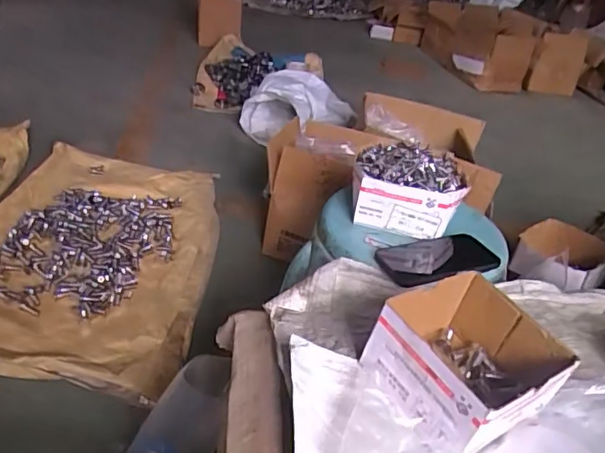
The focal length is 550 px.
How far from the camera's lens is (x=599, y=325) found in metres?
0.721

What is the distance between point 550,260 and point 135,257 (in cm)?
82.8

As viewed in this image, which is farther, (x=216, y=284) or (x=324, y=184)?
(x=216, y=284)

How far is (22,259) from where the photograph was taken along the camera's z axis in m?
1.111

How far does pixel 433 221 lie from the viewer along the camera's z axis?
31.34 inches

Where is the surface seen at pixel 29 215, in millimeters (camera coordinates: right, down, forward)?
(-631, -27, 1229)

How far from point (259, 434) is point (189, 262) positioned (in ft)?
2.317

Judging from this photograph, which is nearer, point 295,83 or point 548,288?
point 548,288

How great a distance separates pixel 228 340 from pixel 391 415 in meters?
0.292

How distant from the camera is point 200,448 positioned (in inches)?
28.86

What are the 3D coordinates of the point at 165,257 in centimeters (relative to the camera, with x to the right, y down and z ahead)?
(-30.4, 6.7, 120.3)

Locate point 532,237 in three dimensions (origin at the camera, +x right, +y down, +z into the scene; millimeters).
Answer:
(475, 22, 1169)

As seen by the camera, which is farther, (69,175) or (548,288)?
(69,175)

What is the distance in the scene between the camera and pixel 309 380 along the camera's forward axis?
1.662 feet

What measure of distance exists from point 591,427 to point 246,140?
4.874 feet

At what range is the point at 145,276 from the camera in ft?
3.743

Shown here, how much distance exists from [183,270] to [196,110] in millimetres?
1003

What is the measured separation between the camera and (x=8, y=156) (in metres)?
1.414

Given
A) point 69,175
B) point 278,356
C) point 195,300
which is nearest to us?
point 278,356

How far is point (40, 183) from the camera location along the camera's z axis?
1.318m

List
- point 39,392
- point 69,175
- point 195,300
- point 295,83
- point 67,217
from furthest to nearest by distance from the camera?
point 295,83
point 69,175
point 67,217
point 195,300
point 39,392

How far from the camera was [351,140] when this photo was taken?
1227 mm

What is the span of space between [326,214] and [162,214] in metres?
0.624
